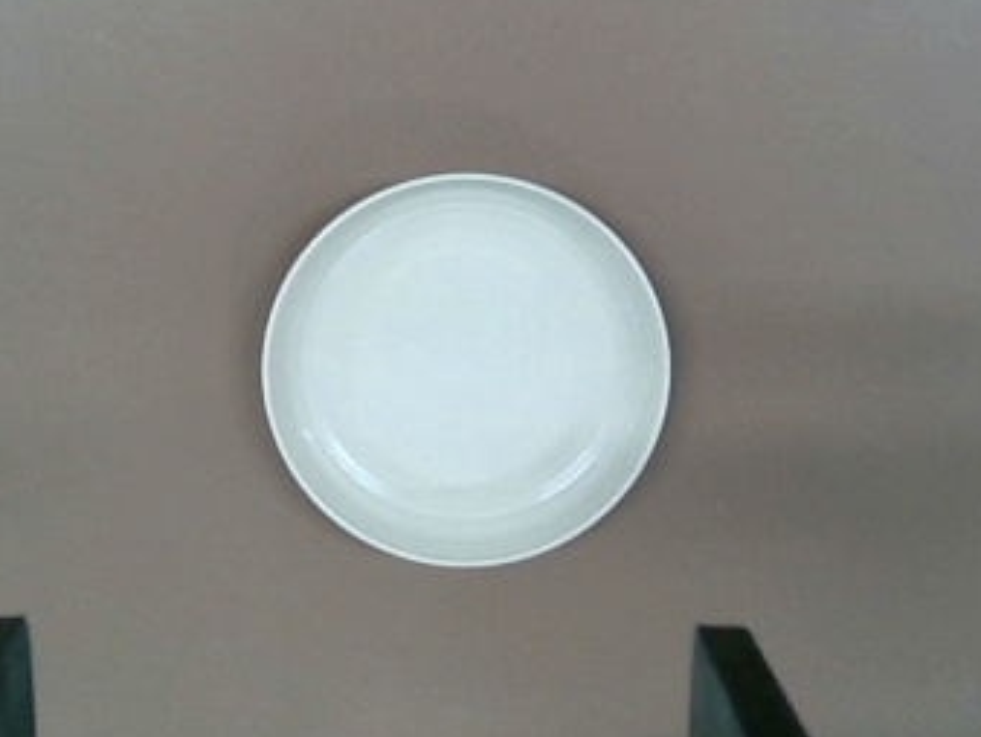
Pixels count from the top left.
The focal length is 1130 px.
approach-axis distance from the fingertips to the beige plate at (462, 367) ... 15.8 inches
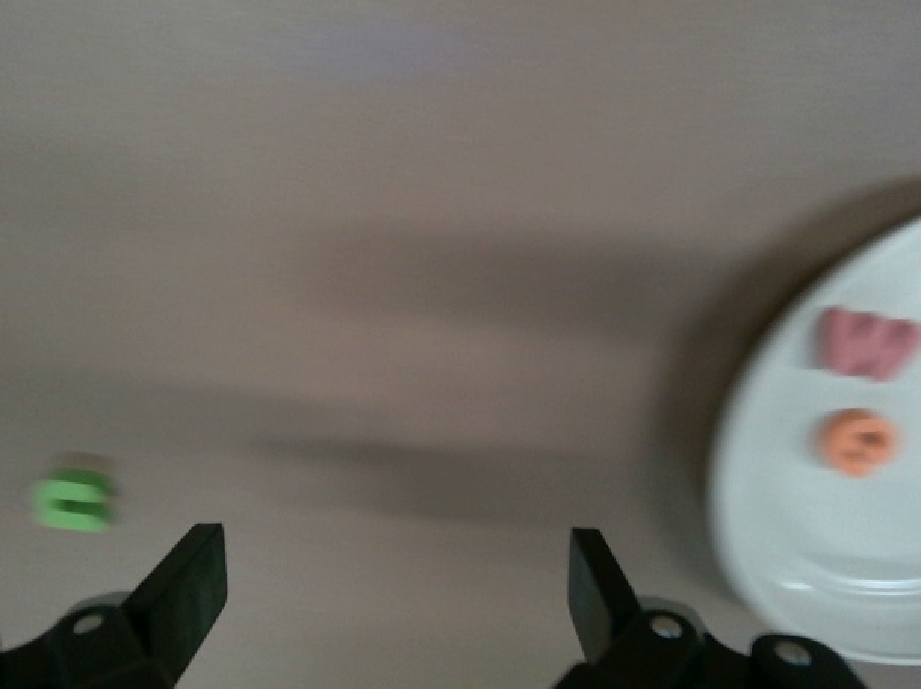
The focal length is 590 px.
approach-axis distance from the fingertips to the beige plate at (800, 568) ... 2.9 inches
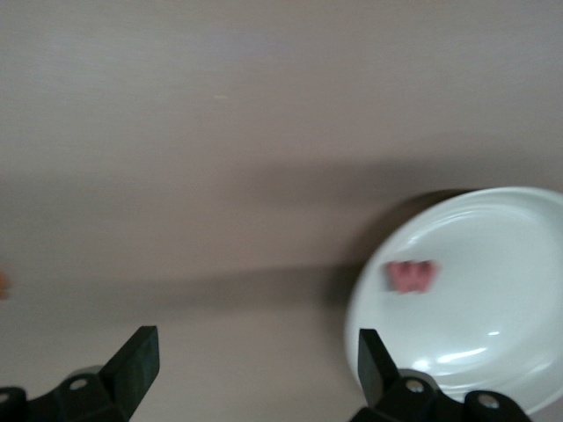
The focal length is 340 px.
approach-axis distance from the fingertips to the beige plate at (501, 352) ... 4.1 inches
